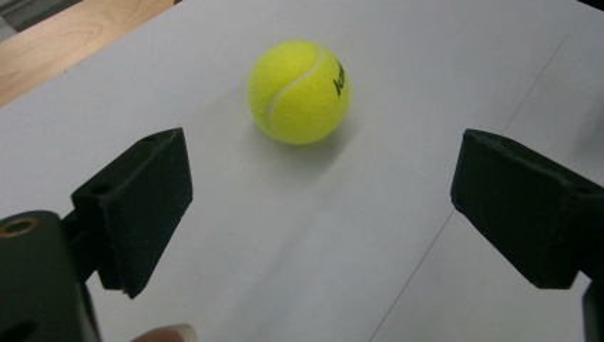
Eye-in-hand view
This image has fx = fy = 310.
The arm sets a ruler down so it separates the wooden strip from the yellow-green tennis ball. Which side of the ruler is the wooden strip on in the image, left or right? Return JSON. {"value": "left"}
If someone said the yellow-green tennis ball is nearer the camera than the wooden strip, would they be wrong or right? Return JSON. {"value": "right"}
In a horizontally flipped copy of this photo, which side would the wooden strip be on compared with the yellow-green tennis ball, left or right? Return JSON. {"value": "right"}
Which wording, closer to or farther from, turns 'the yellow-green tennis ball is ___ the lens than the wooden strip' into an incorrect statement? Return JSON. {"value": "farther from"}
